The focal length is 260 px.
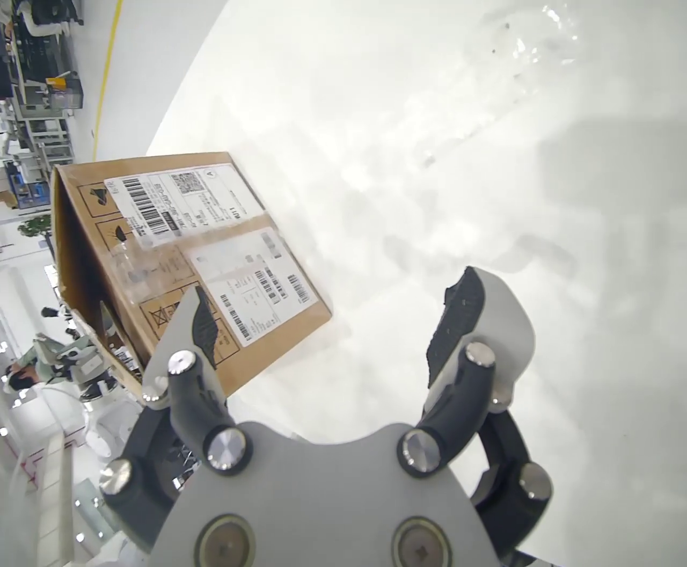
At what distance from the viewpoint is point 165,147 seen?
1.375ft

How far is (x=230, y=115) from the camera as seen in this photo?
0.913 feet

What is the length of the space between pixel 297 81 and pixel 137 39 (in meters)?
2.61

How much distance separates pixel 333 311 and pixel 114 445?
55.1 cm

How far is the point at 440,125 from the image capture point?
0.15m

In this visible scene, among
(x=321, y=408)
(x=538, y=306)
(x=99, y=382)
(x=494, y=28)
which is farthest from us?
(x=99, y=382)

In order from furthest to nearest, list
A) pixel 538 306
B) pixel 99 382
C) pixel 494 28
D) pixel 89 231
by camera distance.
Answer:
1. pixel 99 382
2. pixel 89 231
3. pixel 538 306
4. pixel 494 28

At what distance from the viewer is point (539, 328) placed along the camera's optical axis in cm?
15.5

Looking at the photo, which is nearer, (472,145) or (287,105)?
(472,145)

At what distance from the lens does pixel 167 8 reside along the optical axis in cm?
136.2

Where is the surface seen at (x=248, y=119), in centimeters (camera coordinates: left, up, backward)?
(8.9, 16.4, -26.2)

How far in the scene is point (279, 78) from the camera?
0.708ft

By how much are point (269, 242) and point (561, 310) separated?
250mm

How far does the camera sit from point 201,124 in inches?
12.69

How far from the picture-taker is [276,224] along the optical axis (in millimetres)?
295

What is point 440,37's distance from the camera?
13.2cm

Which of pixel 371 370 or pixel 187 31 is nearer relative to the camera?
pixel 371 370

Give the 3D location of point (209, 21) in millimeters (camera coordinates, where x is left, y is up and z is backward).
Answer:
(616, 1277, -1178)

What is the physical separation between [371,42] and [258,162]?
0.532 feet

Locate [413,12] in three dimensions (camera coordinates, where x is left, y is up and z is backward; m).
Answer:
(-0.047, 0.153, -0.135)

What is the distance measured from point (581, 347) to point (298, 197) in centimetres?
25.0

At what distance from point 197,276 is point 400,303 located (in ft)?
0.58
